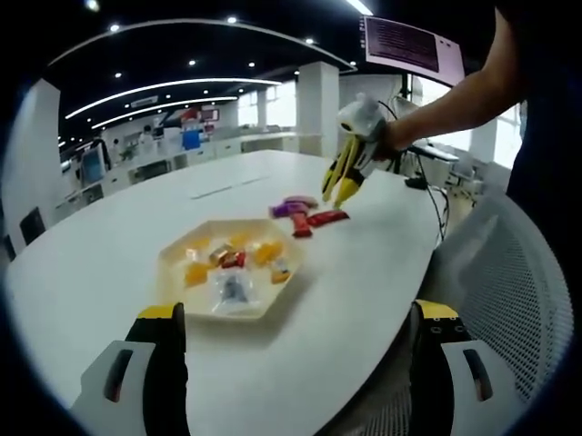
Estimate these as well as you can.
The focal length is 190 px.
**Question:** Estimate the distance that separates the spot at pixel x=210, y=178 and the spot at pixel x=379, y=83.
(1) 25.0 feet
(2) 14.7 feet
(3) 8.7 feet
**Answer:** 2

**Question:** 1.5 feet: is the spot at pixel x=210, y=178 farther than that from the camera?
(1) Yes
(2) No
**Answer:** 1

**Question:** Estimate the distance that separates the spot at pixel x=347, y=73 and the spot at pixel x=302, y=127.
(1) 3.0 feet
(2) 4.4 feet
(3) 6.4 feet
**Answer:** 3

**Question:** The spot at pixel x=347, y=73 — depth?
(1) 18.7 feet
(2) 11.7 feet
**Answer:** 2

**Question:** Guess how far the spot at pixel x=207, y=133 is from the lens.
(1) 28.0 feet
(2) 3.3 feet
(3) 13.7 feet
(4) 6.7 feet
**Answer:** 3

